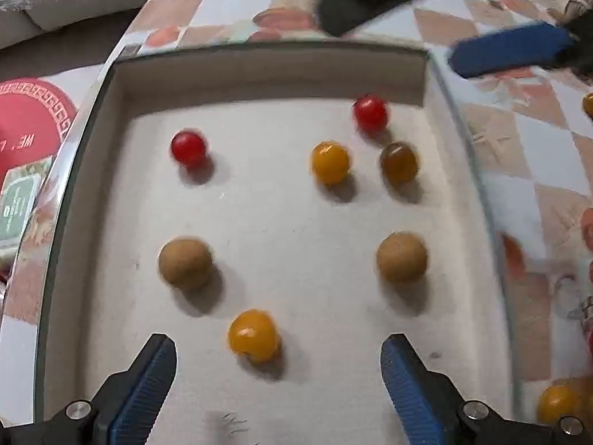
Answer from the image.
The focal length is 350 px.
true width of the yellow tomato seen at (254, 335):
2.2 centimetres
closer: the dark tomato seen at (397, 162) or the yellow tomato seen at (254, 335):
the yellow tomato
depth of the shallow white tray seen at (275, 69):
20.7 centimetres
the yellow tomato seen at (254, 335)–the shallow white tray seen at (275, 69) distance:
16.3 centimetres
